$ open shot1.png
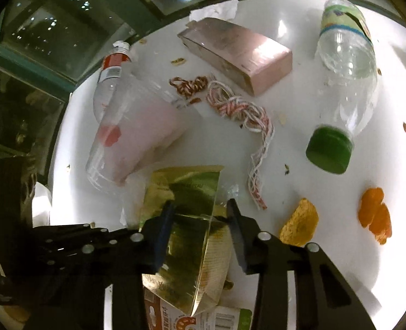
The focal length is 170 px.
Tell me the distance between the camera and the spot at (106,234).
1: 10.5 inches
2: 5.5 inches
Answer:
2
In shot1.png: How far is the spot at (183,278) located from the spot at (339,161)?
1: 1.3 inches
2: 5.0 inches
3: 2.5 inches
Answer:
2
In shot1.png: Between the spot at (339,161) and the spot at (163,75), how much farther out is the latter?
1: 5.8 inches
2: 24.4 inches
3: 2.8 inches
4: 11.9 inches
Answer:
1
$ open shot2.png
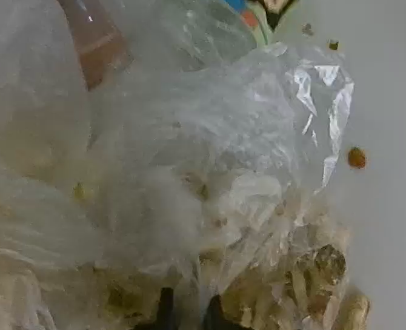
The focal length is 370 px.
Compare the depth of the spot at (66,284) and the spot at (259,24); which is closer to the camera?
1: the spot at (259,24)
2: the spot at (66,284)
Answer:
2
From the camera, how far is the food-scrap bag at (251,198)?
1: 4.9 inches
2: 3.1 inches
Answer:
1
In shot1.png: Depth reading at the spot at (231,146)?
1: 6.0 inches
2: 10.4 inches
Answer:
1
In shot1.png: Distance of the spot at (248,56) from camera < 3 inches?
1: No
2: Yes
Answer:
1
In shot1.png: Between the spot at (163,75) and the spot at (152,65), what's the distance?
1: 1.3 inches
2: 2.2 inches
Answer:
2
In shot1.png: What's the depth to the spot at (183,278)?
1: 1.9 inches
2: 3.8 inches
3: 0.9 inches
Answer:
2
